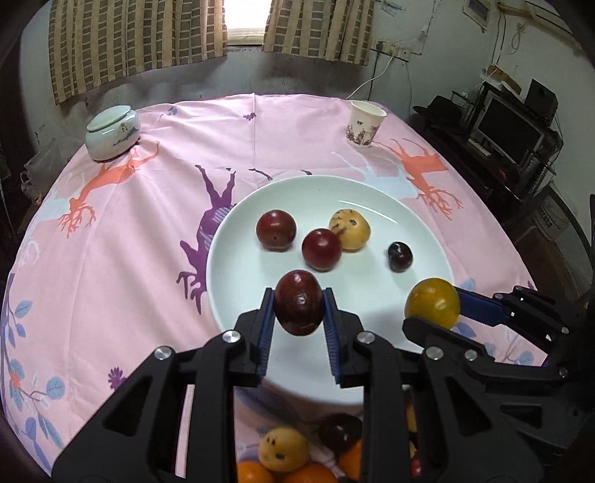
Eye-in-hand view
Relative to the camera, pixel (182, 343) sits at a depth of 166 millimeters.
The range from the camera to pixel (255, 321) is 90 millimeters.
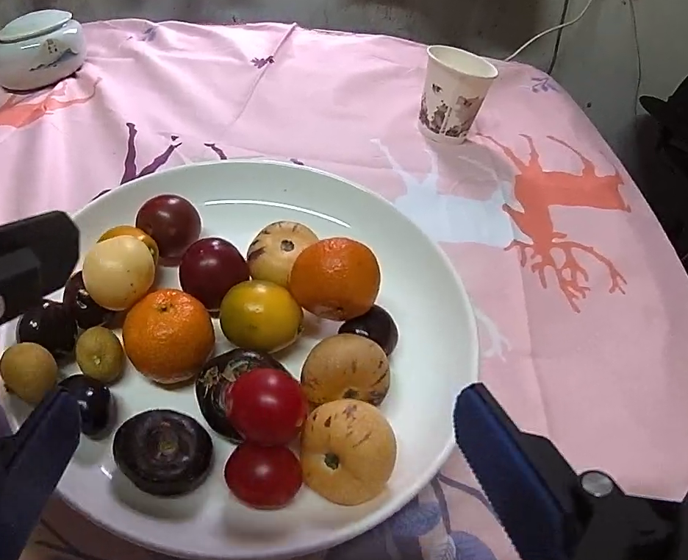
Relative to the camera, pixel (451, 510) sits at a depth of 197 millimeters.
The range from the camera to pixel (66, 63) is 448 millimeters.
